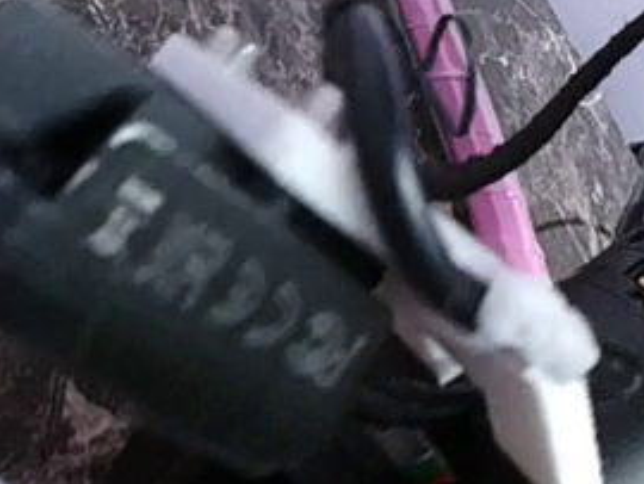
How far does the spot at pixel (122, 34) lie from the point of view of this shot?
~24.3cm
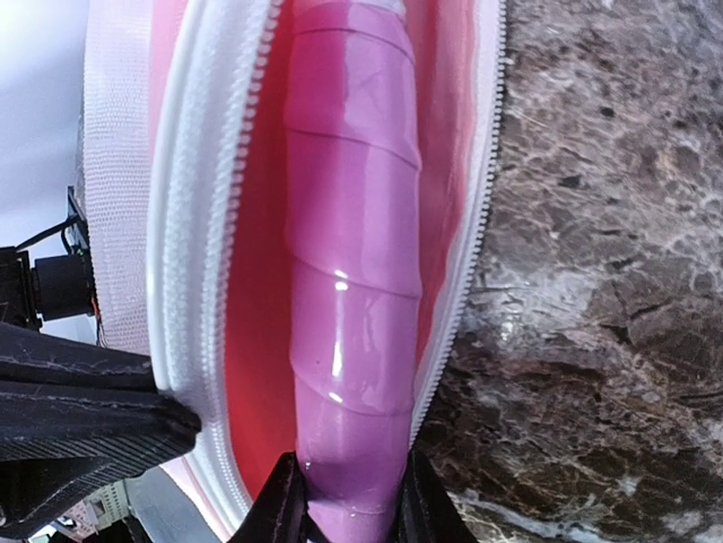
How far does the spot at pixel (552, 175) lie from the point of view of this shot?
~7.4cm
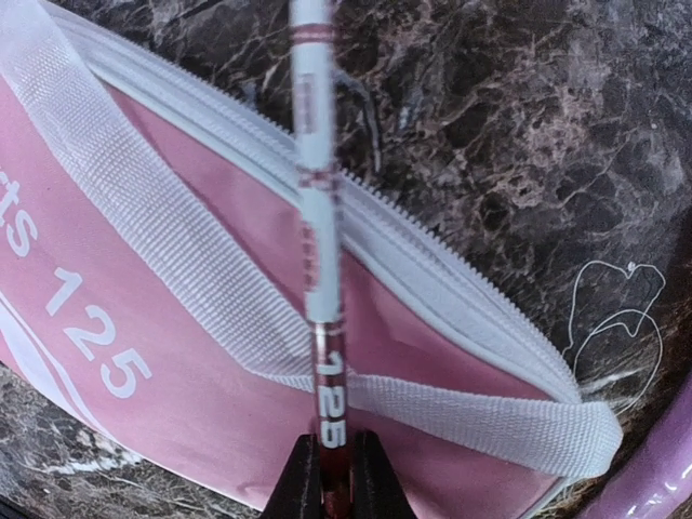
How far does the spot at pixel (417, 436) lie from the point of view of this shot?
~8.6cm
